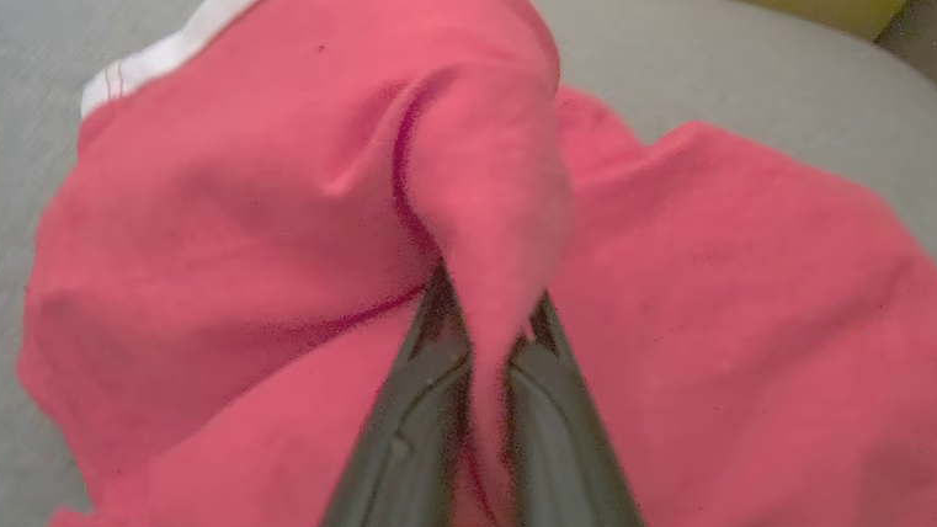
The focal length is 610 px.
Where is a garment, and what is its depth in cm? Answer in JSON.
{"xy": [342, 138], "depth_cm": 10.0}
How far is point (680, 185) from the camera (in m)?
0.223
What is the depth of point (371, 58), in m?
0.105
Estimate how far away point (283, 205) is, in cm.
10.4
